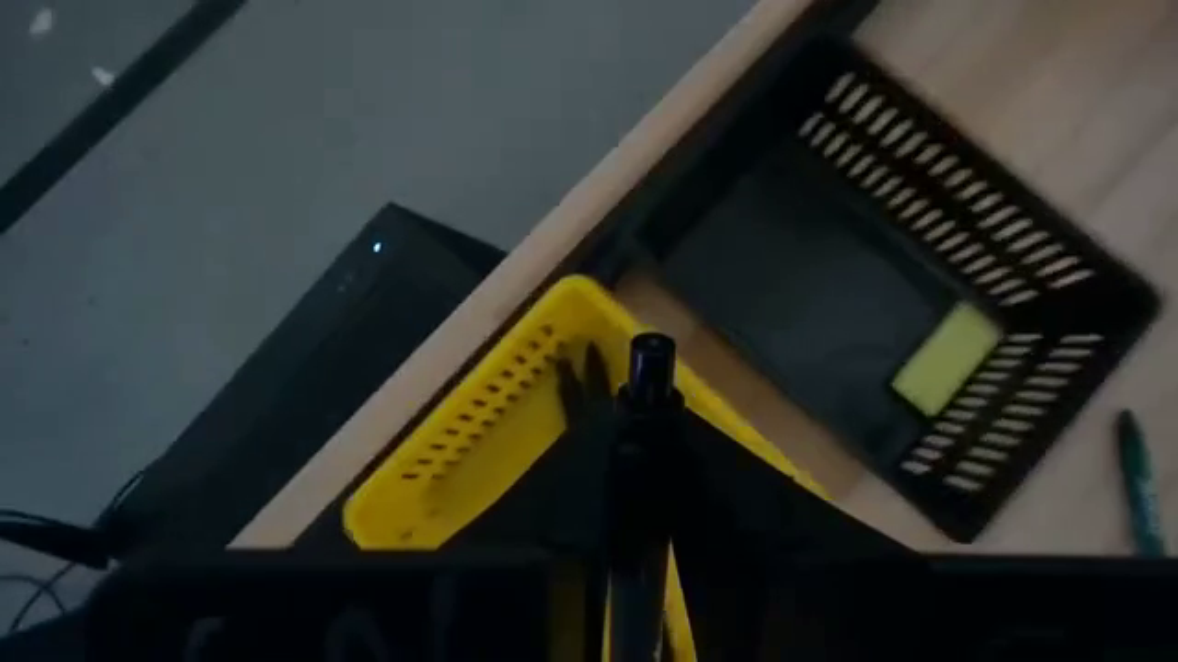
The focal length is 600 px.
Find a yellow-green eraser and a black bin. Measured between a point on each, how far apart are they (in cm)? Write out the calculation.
Yellow-green eraser: pixel (948, 359), depth ≈ 23.9 cm
Black bin: pixel (866, 276), depth ≈ 24.8 cm
Difference in the image plane ≈ 4.5 cm
Depth difference = 24.8 − 23.9 = 0.9 cm
Distance = √(difference in the image plane² + depth difference²) = √(4.5² + 0.9²) = 4.6 cm
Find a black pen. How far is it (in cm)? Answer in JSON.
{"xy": [646, 398], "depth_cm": 10.3}
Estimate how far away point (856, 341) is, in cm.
24.5
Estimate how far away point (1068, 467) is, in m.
0.242
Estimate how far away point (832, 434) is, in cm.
23.8
